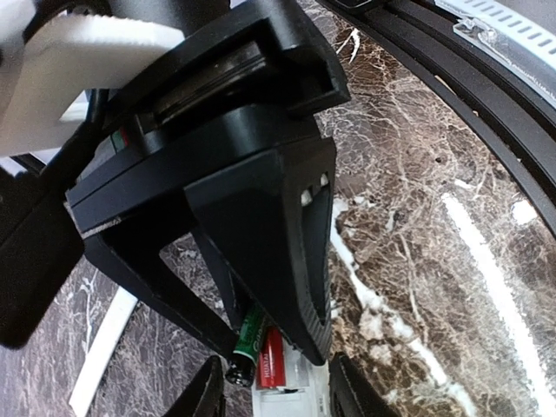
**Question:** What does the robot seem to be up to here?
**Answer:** Handling small cylinders

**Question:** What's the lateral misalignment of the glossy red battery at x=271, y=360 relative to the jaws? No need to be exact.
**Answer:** left 2 mm

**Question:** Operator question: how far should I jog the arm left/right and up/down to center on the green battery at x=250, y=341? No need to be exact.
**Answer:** left 10 mm, up 2 mm

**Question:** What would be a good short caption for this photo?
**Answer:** A black gripper works with small colored cylinders above a marbled surface.

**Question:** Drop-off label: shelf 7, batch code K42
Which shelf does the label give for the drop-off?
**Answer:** The label gives shelf 7.

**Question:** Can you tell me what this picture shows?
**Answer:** A black robotic gripper is seen up close over a brown marbled surface with white veins, with a green and a red cylinder near its fingertips.

